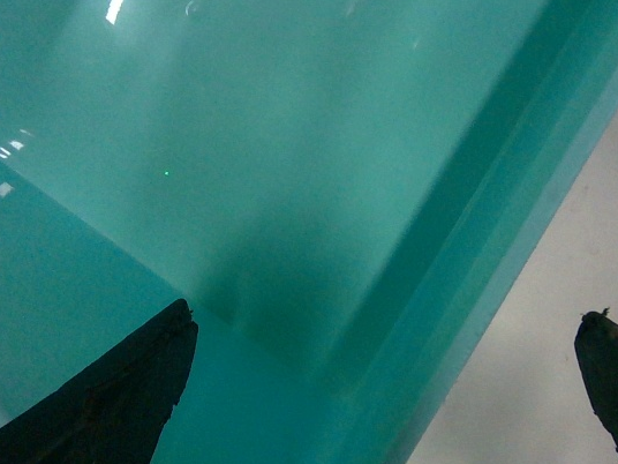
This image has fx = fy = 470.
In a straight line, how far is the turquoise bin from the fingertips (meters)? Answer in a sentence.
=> I estimate 0.109 m.
